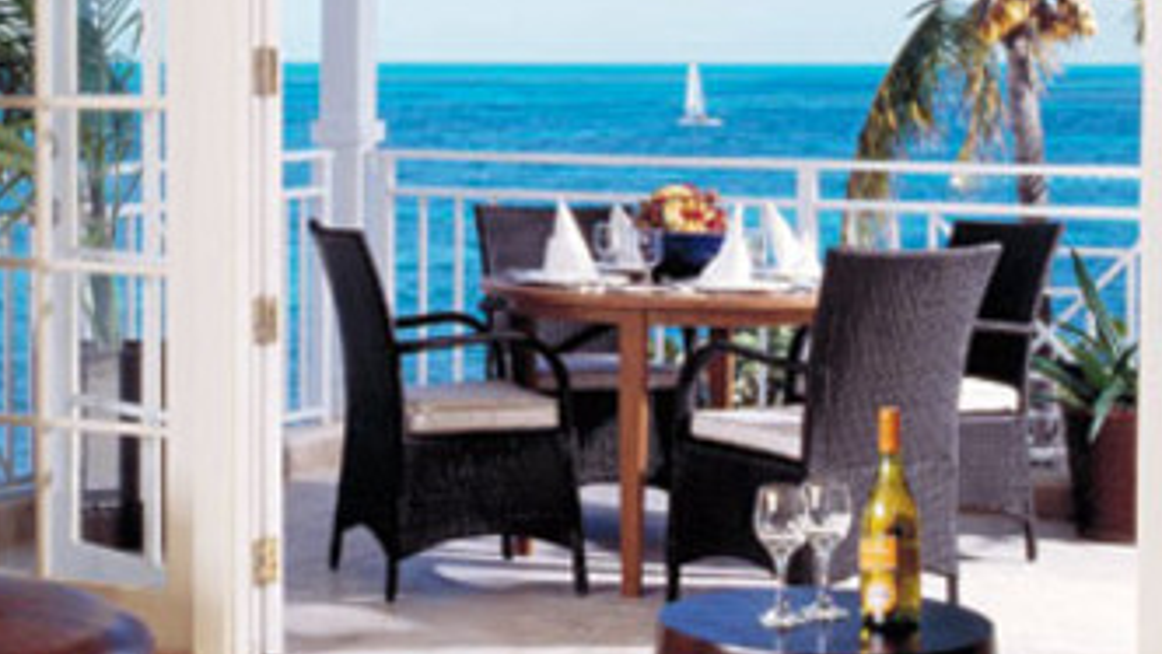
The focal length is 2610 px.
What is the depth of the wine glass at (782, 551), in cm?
342.8
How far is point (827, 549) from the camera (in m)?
3.46
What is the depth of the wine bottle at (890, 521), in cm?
346.3
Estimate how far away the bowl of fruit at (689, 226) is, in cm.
665.6
